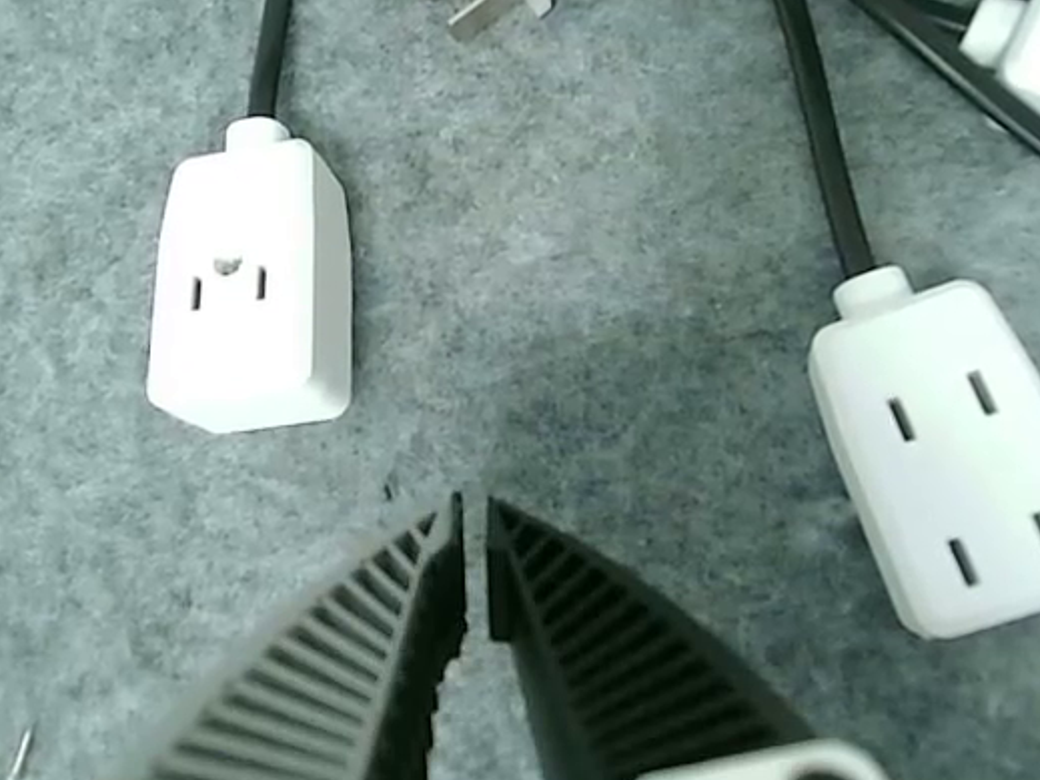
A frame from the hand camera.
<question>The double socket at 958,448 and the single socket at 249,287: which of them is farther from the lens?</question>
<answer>the single socket</answer>
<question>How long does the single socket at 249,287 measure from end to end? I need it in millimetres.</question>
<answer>58 millimetres</answer>
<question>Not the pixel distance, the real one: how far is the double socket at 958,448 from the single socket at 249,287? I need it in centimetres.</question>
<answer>11.5 centimetres</answer>
